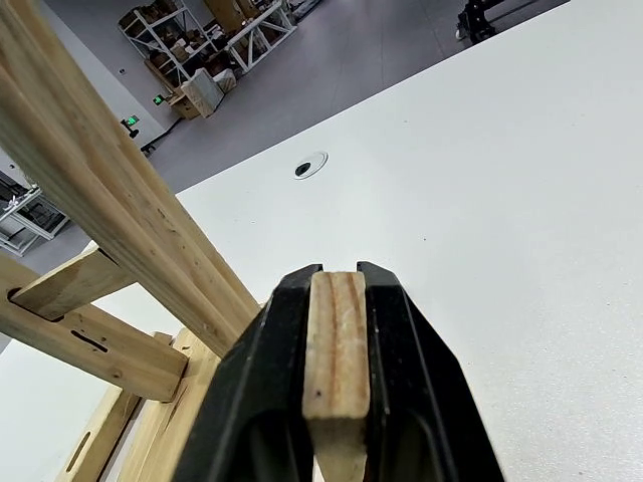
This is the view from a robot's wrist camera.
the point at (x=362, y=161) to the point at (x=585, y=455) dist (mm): 302
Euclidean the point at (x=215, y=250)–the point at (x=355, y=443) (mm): 132
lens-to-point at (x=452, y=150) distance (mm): 283
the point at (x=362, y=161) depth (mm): 347
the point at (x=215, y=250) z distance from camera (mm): 166
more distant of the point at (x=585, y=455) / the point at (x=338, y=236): point at (x=338, y=236)
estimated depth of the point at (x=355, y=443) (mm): 61
